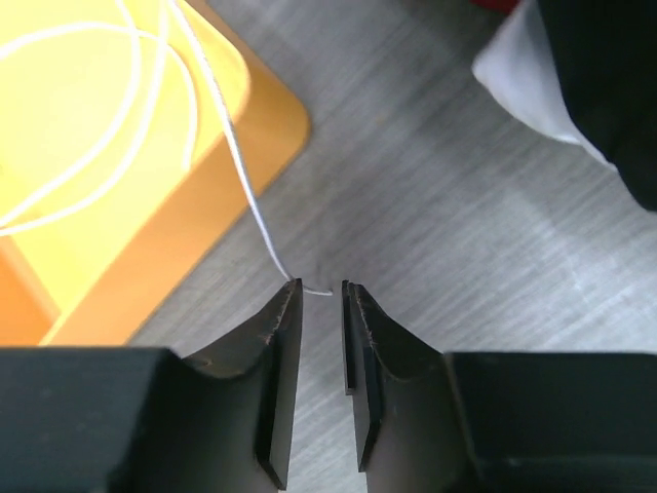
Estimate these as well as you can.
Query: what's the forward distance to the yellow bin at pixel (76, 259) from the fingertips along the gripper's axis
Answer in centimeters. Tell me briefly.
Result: 4.8 cm ahead.
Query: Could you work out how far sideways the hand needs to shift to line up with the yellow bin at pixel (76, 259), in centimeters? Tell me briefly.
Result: Close to 13.2 cm to the left.
